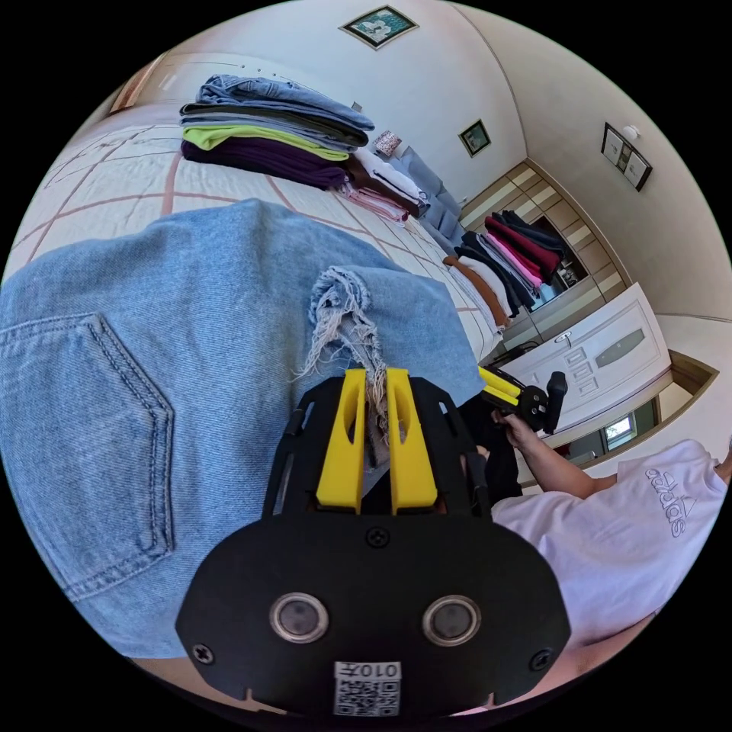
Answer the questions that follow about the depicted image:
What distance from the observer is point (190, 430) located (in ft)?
0.29

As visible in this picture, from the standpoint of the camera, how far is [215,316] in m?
0.11

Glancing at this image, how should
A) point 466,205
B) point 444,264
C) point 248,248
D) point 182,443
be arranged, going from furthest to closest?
point 466,205 → point 444,264 → point 248,248 → point 182,443

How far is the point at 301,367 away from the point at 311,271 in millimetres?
97

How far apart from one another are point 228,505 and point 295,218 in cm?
28.2

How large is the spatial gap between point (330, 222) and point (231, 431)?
0.42 metres

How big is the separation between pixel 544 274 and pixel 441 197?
306.2cm

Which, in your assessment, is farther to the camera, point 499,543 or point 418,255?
point 418,255

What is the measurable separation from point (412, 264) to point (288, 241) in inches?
17.87

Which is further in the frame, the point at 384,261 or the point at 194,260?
the point at 384,261

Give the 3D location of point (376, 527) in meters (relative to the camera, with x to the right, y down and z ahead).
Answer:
(0.002, 0.041, 0.049)

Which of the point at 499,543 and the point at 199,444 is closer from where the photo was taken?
the point at 499,543

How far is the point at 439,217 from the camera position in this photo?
9.182 ft

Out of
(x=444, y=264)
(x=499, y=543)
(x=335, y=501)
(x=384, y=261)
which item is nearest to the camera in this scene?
(x=499, y=543)

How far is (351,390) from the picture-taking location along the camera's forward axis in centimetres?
10.4

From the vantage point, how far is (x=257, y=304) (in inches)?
4.99

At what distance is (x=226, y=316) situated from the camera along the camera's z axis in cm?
11.2

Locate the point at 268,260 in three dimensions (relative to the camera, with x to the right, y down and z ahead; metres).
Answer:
(-0.080, -0.089, 0.145)

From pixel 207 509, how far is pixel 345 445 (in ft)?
0.30

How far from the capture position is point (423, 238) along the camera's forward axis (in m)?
0.96

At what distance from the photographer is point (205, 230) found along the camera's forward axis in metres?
0.11

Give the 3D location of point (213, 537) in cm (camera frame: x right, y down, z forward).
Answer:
(-8.5, 9.0, 7.6)

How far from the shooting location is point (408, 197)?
0.62m
